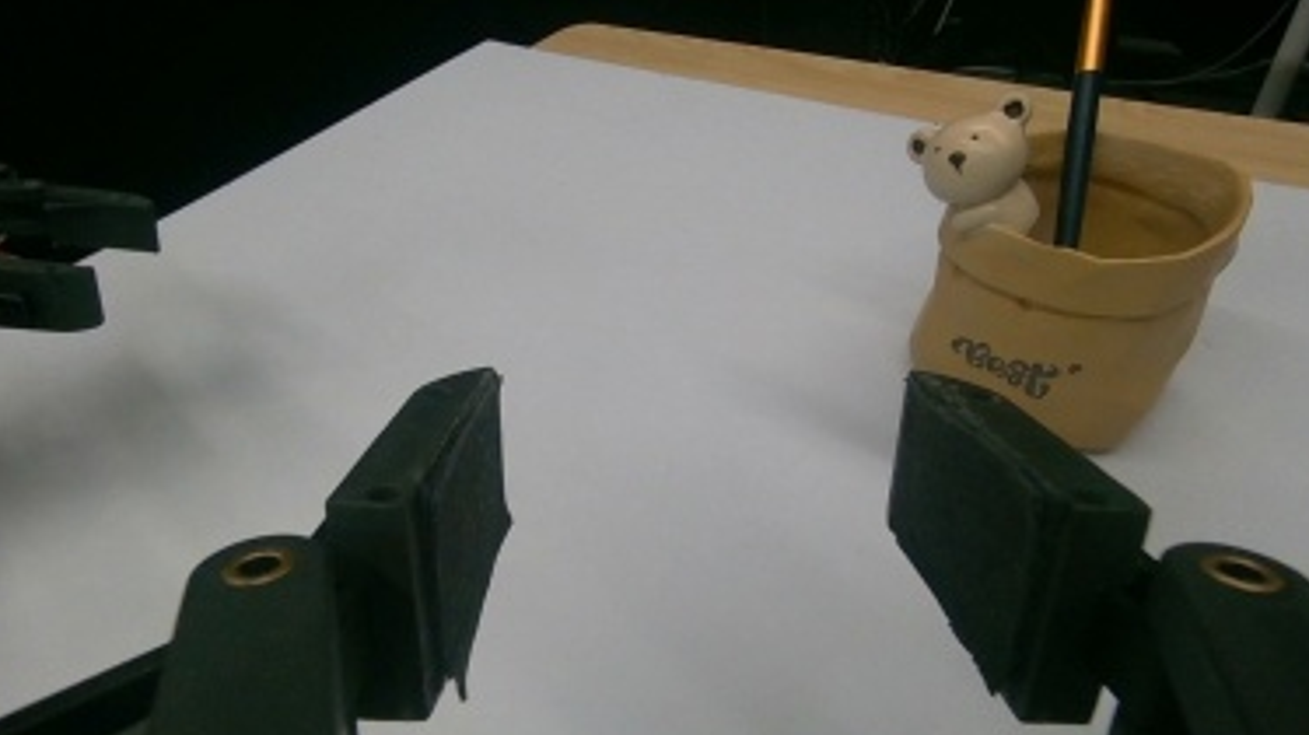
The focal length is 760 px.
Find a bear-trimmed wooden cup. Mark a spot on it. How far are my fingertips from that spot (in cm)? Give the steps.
Where the fingertips would meet: at (699, 453), depth ≈ 11.2 cm
Bear-trimmed wooden cup: at (1058, 327), depth ≈ 21.6 cm
Forward = object depth - fingertip depth = 21.6 - 11.2 = 10.4 cm
Right of the fingertips ≈ 11.1 cm
Down from the fingertips ≈ -3.0 cm
Straight-line distance = √(forward² + right² + down²) = √(10.4² + 11.1² + (-3.0)²) = 15.5 cm
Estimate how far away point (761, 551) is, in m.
0.25
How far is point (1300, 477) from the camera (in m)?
0.23
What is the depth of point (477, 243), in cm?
41.8
